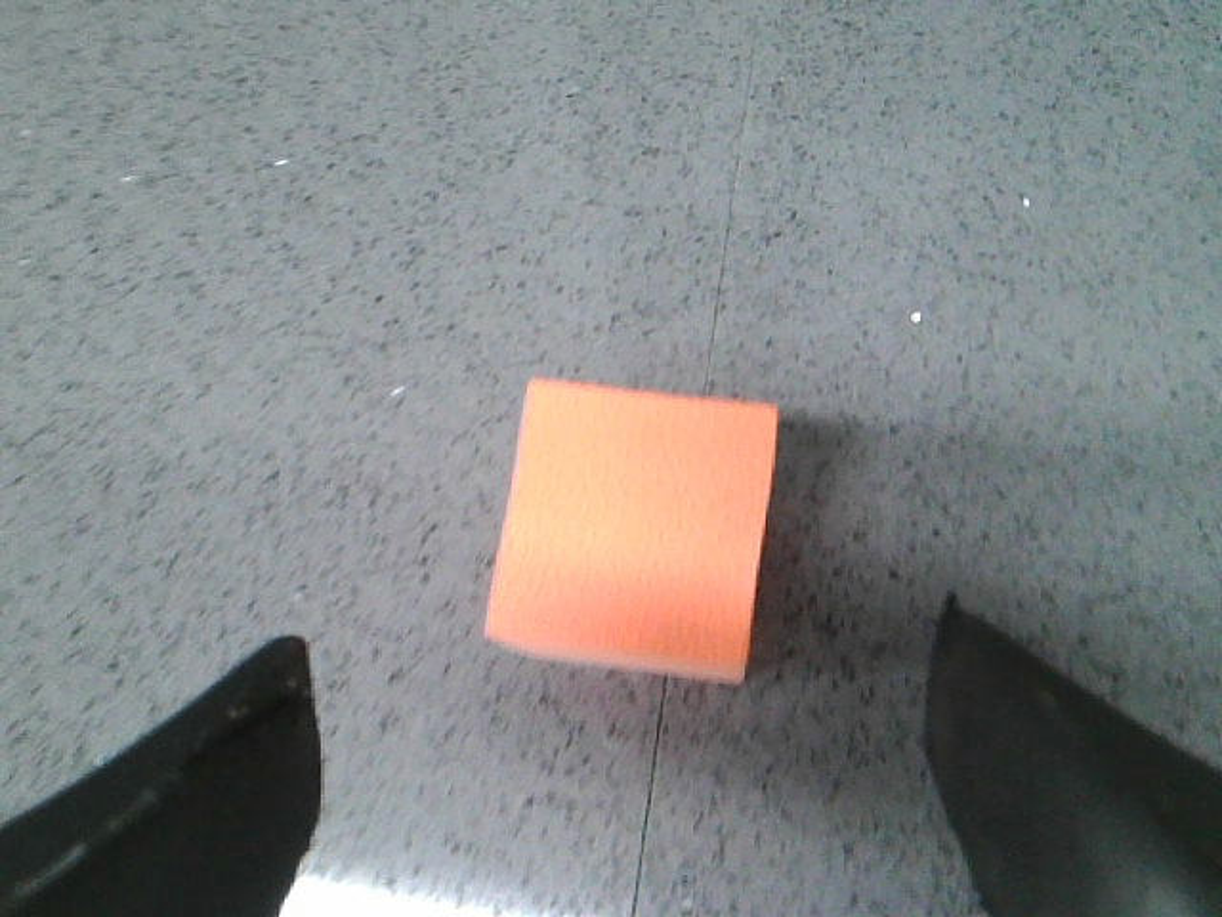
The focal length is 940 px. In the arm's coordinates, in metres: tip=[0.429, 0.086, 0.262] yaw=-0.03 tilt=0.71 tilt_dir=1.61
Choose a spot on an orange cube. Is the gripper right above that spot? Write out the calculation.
Orange cube: at (638, 491)
Where the gripper would land: (660, 738)
Gap right in the picture ≈ -0.002 m
Gap up in the picture ≈ 0.052 m
Picture right, in the arm's axes = (cos(yaw), sin(yaw)) = (cos(-0.03), sin(-0.03)) = (1.000, -0.030)
Picture up, in the arm's axes = (-sin(yaw), cos(yaw)) = (0.030, 1.000)
Move = gap right × picture right + gap up × picture up = -0.002 × (1.000, -0.030) + 0.052 × (0.030, 1.000) = (0.000, 0.052) m
New position = tip + move = (0.429, 0.086) + (0.000, 0.052) = (0.429, 0.138) m
Distance to move = √(0.000² + 0.052²) = 0.052 m
Lined up (within 0.02 m)? 0.052 ≥ 0.02, so no
